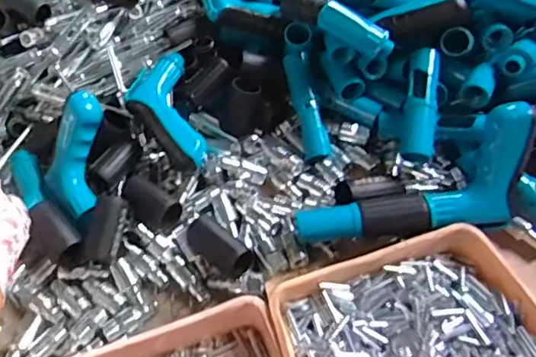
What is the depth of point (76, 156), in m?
0.535
